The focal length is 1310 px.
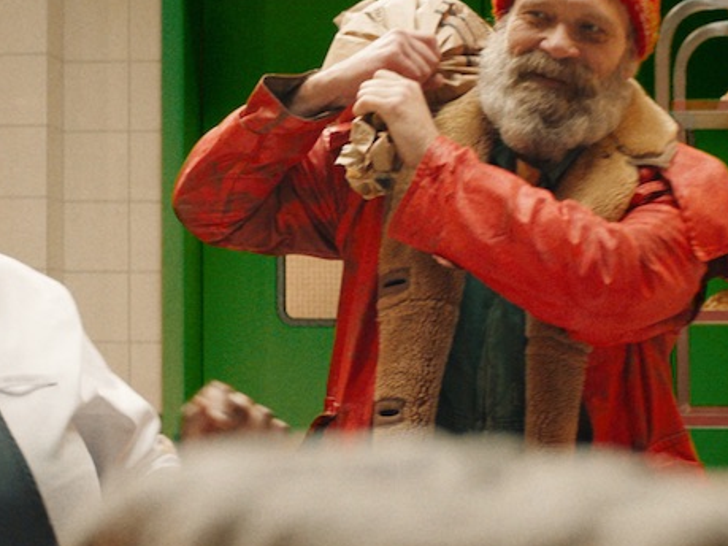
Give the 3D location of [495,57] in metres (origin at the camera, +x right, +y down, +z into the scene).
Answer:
(0.14, -0.22, 1.36)

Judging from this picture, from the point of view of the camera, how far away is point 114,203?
3773 millimetres

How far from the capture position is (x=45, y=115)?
3601 millimetres

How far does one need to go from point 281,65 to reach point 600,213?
2.79 meters

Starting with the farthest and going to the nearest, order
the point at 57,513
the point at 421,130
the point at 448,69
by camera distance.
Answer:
the point at 448,69, the point at 421,130, the point at 57,513

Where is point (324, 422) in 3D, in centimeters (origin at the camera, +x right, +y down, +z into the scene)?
(-4, 16, 139)

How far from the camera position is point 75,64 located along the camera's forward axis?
3.76m

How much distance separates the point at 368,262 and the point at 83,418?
0.42 metres

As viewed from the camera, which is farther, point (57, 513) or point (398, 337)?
point (398, 337)

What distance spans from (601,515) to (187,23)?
3730mm

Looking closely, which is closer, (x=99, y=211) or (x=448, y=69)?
(x=448, y=69)

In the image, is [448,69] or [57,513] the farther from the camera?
[448,69]

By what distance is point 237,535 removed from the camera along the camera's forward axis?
0.86 feet

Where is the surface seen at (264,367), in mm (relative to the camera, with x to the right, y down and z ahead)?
(-298, 281, 3912)

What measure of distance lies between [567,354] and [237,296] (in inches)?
109

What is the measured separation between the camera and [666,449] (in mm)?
1268

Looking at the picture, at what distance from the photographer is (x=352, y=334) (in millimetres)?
1370

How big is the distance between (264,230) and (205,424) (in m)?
1.00

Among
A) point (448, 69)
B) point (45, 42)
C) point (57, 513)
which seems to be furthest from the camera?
point (45, 42)

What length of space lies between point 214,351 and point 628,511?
374 cm

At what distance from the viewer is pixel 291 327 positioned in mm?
3910

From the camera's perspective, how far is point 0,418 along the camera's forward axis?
0.95m

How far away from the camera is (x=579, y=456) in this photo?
11.0 inches
